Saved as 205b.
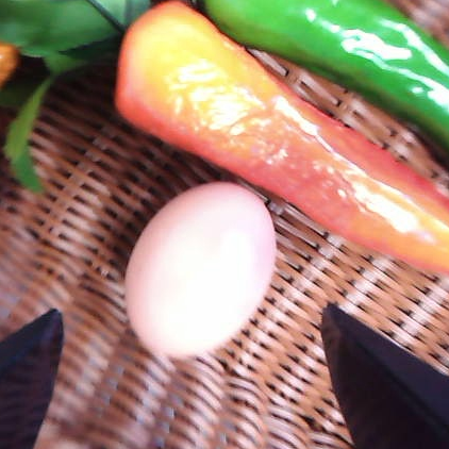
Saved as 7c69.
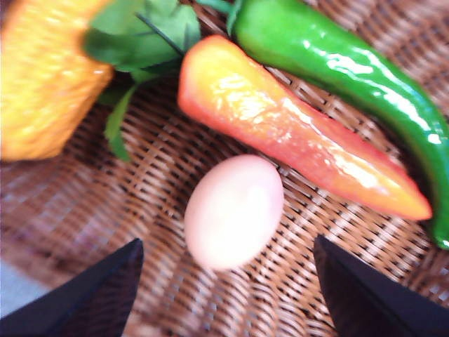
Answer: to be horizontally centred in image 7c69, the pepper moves left.
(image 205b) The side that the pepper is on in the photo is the right.
